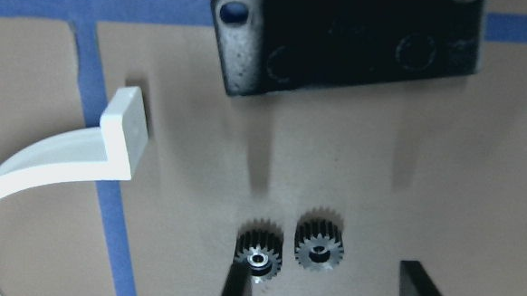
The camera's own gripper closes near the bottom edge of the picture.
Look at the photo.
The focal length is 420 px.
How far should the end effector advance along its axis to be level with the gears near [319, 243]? 2.2 centimetres
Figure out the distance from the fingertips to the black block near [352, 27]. 9.5 centimetres
